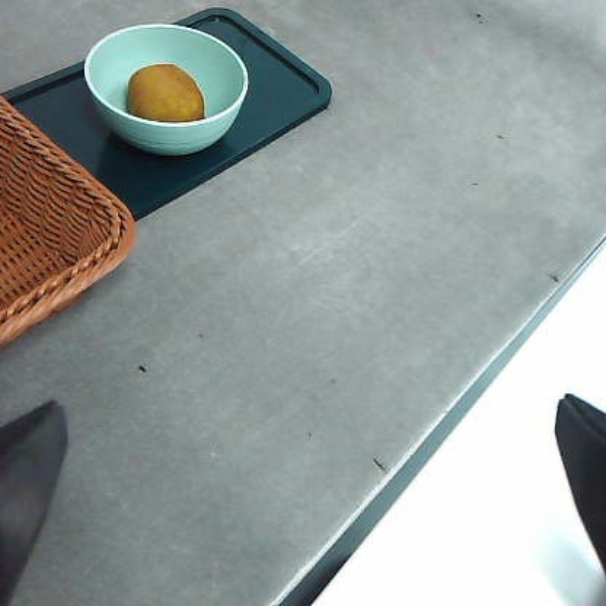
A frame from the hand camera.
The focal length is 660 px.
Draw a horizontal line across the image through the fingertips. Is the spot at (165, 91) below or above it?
above

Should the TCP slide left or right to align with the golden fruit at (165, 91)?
left

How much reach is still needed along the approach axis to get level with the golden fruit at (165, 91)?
approx. 16.0 inches

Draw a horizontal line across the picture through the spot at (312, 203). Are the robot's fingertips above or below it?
below

